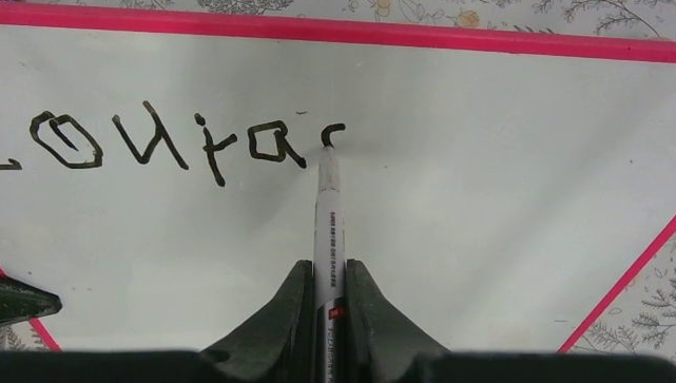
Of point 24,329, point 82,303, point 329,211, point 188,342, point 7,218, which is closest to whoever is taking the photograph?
point 329,211

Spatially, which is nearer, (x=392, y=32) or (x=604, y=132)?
(x=392, y=32)

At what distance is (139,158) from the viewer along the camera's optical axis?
0.606 ft

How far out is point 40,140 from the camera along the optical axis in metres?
0.178

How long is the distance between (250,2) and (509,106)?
273 mm

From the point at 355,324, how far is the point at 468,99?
4.24 inches

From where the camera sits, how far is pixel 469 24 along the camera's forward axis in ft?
1.282

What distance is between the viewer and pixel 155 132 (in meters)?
0.176

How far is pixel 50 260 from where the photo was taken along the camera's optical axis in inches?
9.02

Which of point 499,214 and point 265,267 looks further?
point 265,267

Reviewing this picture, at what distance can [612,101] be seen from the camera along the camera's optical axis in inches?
6.74

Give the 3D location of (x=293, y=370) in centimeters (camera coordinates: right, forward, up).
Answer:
(-0.7, 7.4, -3.0)

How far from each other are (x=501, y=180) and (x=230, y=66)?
121 mm

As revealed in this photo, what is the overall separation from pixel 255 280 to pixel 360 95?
124 millimetres

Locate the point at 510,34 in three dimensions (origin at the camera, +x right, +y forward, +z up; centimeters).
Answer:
(5.9, 15.7, 5.3)

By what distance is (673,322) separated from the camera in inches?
15.42

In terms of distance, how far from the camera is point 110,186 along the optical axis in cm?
19.5

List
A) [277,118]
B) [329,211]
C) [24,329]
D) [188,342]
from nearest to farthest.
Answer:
[329,211] < [277,118] < [188,342] < [24,329]

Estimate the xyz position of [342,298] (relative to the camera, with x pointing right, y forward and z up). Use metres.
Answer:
(0.001, 0.116, -0.027)

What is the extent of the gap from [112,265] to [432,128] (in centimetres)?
17.5

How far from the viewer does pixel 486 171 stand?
0.193 metres

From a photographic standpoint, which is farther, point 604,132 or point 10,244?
point 10,244

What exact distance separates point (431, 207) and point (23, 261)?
0.208m
